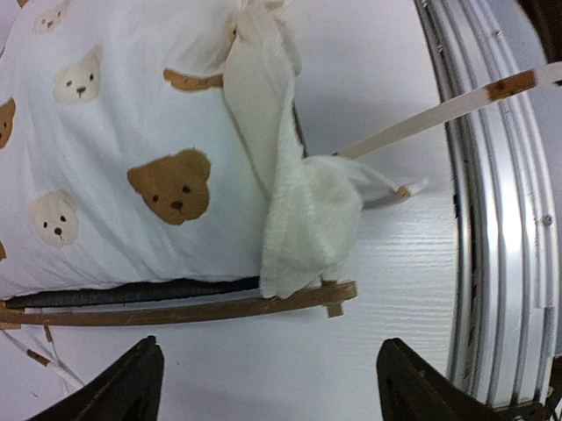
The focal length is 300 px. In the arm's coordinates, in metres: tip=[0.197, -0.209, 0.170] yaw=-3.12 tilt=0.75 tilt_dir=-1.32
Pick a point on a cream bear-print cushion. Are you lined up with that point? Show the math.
Cream bear-print cushion: pixel (79, 81)
Going straight down, the gripper lands at: (313, 317)
Gap right in the image: about -0.092 m
Gap up in the image: about 0.118 m
Image right, in the arm's axes = (cos(yaw), sin(yaw)) = (cos(-3.12), sin(-3.12)) = (-1.000, -0.022)
Image up, in the arm's axes = (-sin(yaw), cos(yaw)) = (0.022, -1.000)
Move = gap right * image right + gap up * image up = -0.092 * (-1.000, -0.022) + 0.118 * (0.022, -1.000) = (0.095, -0.116) m
New position = tip + move = (0.197, -0.209) + (0.095, -0.116) = (0.292, -0.325) m
Distance to move = sqrt(0.095^2 + (-0.116)^2) = 0.150 m
Lined up (within 0.02 m)? 0.150 >= 0.02, so no
